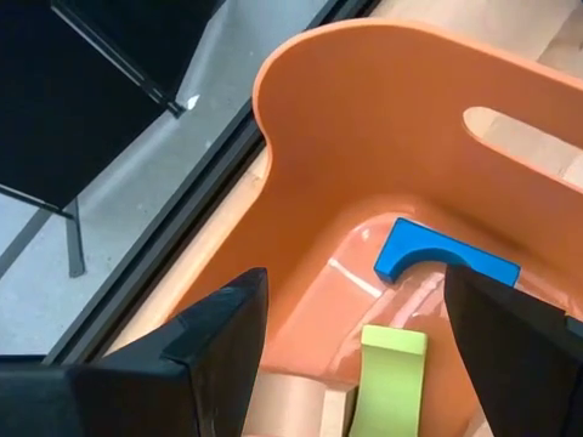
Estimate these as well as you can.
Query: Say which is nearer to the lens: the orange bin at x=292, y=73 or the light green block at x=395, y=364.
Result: orange bin
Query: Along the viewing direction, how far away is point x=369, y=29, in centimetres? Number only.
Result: 12.4
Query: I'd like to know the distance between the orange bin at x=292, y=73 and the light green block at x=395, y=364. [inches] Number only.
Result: 5.3
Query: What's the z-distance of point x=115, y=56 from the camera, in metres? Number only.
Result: 1.162
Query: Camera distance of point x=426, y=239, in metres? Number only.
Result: 0.182
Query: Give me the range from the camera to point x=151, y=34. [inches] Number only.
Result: 49.3
